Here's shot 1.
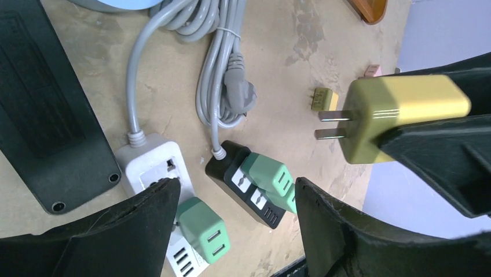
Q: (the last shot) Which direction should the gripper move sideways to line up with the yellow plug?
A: right
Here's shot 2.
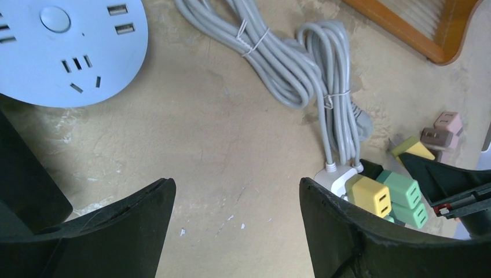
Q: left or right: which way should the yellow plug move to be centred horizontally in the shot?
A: left
